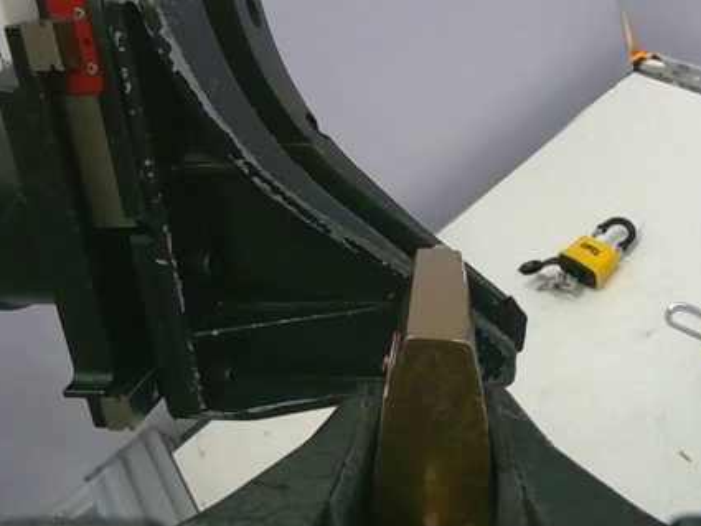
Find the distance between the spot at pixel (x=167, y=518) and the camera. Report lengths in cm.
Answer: About 71.7 cm from the camera.
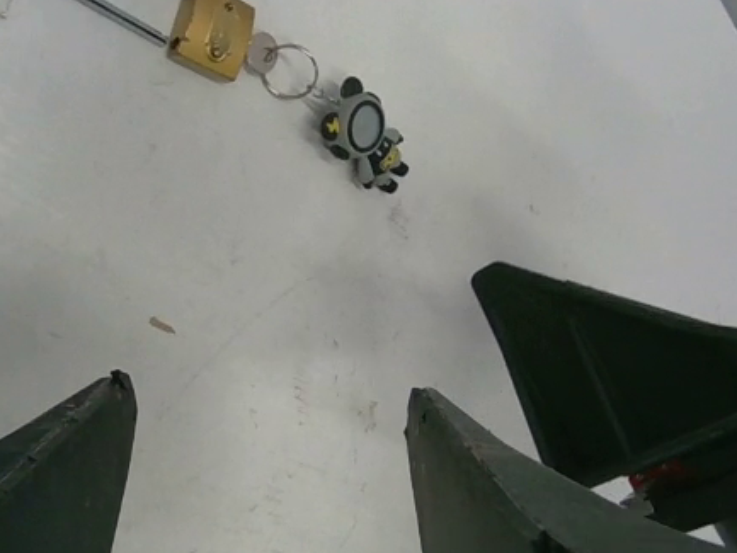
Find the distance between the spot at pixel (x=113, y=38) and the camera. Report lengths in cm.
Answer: About 25.8 cm from the camera.
